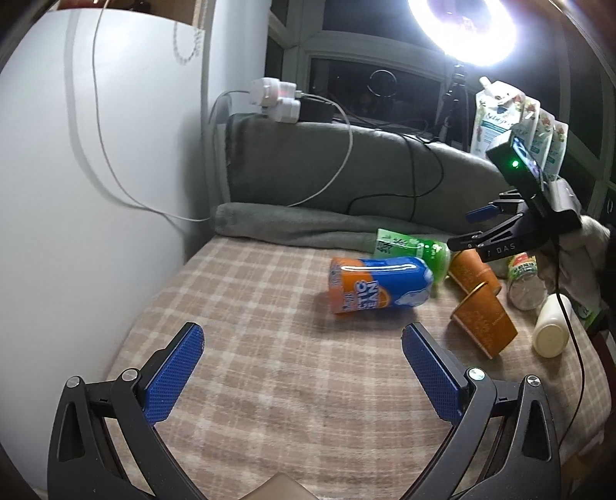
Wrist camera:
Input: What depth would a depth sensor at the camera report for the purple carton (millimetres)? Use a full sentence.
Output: I can't see the purple carton here.
